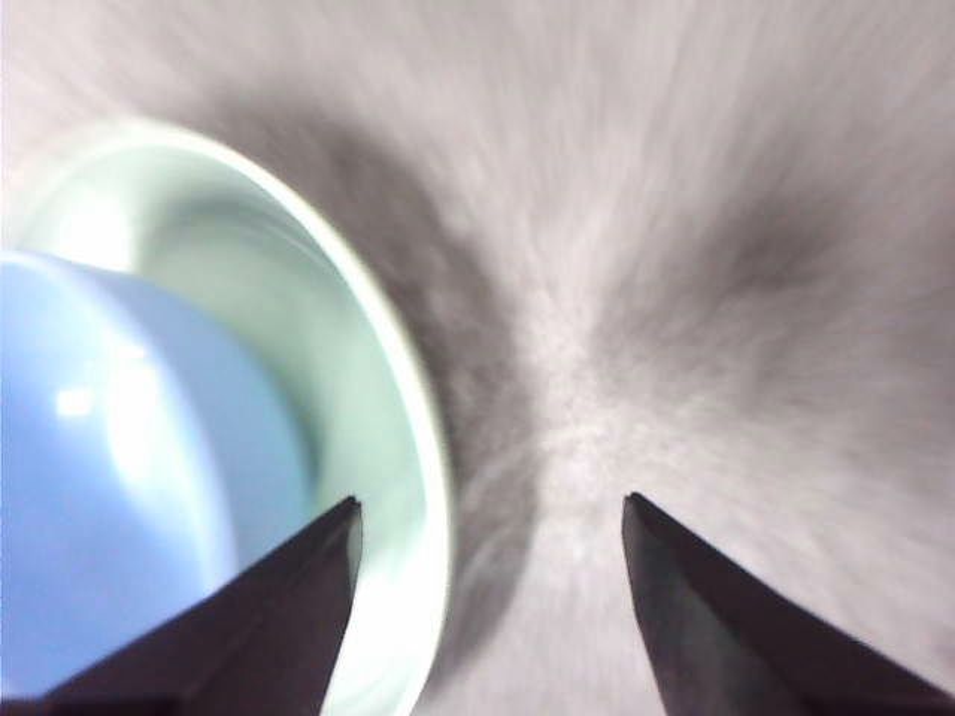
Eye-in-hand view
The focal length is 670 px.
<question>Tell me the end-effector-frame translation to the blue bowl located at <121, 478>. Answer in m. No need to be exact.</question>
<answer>Left by 0.12 metres, down by 0.04 metres, forward by 0.08 metres</answer>
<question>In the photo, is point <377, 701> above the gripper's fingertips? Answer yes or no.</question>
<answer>No</answer>
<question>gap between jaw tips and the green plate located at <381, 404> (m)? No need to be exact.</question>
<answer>0.06 metres</answer>
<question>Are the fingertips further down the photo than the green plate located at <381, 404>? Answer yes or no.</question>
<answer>Yes</answer>
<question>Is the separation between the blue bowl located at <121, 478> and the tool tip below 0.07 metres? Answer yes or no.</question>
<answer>No</answer>
